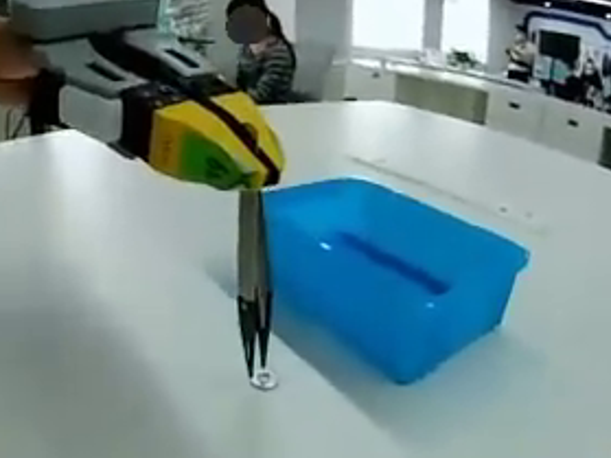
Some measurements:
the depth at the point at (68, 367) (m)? 0.216 meters or so.
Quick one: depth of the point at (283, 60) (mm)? Its depth is about 2255 millimeters.
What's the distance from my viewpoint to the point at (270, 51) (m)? Maybe 2.240 meters.
